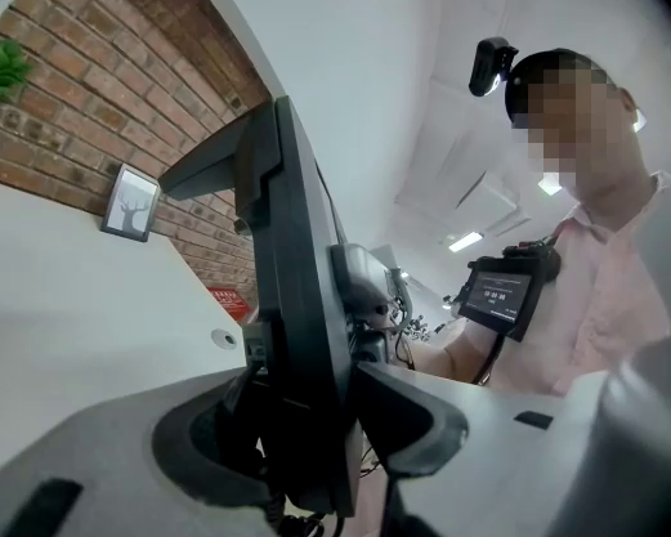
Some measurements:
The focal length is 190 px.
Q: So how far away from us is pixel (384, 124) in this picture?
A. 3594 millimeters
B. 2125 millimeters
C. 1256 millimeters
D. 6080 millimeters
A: C
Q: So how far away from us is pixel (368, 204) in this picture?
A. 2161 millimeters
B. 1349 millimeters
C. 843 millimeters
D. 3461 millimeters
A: A
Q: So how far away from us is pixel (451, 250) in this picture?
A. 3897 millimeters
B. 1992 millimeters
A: A
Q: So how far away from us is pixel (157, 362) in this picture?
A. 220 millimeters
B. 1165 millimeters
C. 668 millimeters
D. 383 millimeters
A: A
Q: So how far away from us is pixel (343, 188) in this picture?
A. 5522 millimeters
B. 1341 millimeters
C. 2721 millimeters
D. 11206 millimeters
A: B
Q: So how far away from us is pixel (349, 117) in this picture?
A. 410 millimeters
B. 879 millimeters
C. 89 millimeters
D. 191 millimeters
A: B
